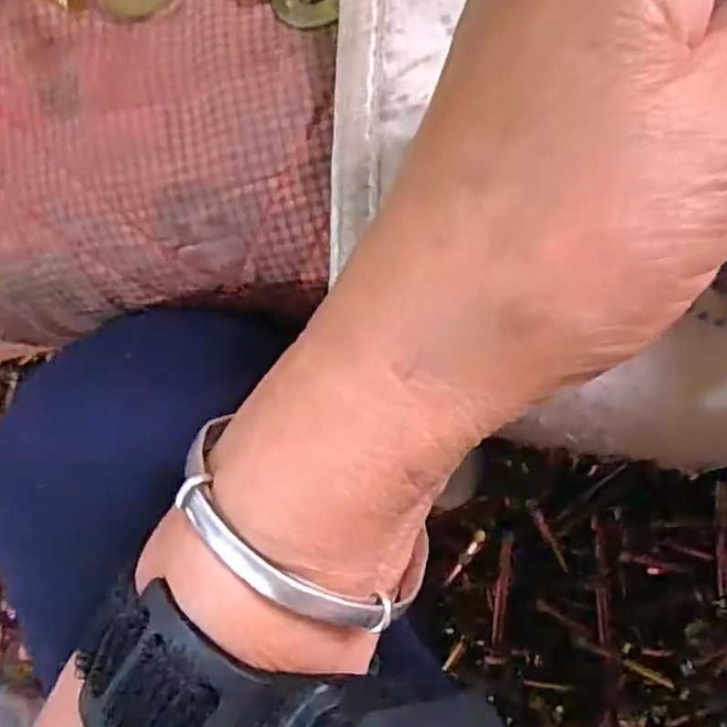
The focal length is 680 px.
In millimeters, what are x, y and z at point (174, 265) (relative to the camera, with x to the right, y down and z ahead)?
(-56, -29, 210)

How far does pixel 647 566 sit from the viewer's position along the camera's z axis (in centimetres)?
55.6

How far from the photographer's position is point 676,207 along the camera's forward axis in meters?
0.10

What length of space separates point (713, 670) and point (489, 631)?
0.612 ft

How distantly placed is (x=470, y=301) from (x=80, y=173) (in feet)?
0.48

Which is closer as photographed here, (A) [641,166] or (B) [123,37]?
(A) [641,166]

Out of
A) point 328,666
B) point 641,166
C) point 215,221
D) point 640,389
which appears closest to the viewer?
point 641,166

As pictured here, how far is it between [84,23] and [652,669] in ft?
1.90

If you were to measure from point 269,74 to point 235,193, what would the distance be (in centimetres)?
3.4

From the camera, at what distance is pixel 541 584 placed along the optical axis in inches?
22.09

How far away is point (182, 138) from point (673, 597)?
0.53 m

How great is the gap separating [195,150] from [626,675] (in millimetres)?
540

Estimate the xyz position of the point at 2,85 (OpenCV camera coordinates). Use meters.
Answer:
(-0.107, -0.082, 0.215)

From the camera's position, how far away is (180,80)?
0.20 m

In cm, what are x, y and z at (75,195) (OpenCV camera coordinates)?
(-8.3, -4.8, 20.6)

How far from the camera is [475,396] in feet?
0.36

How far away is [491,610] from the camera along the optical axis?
1.852 ft

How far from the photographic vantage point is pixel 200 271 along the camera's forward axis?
20.8 centimetres

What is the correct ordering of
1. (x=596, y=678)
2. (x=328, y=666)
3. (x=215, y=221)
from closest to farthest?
1. (x=328, y=666)
2. (x=215, y=221)
3. (x=596, y=678)

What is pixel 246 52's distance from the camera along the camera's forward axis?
0.20m

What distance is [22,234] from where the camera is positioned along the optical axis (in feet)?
0.70

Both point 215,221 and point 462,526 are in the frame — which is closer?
point 215,221

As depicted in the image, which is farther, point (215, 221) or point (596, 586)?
point (596, 586)
